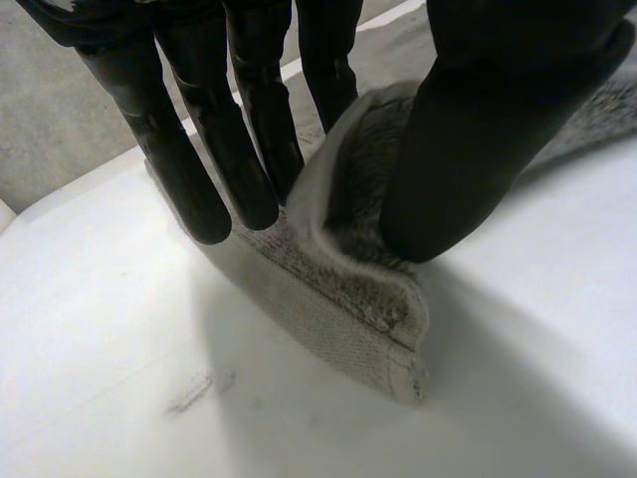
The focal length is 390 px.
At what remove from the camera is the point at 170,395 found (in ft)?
0.457

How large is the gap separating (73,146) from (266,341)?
59.7cm

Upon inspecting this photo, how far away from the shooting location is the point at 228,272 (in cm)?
18.8

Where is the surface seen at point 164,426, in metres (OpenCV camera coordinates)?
(-0.052, 0.061, 0.129)

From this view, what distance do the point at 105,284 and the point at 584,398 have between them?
9.66 inches

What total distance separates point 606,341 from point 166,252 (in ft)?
0.719

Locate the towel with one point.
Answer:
(348, 300)

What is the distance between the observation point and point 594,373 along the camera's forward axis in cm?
9.9

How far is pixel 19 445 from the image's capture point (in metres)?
0.152

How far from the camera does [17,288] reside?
11.94 inches

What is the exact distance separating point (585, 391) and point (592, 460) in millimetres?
17

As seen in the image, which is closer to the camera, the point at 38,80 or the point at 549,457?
the point at 549,457

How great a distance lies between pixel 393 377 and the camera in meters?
0.112

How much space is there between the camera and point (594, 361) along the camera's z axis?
10.1cm

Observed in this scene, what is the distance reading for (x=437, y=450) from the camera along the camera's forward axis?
9.5 centimetres

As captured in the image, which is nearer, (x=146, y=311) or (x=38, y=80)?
(x=146, y=311)

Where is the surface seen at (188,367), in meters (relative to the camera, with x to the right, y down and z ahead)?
(-0.050, 0.048, 0.147)

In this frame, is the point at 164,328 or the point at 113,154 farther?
the point at 113,154
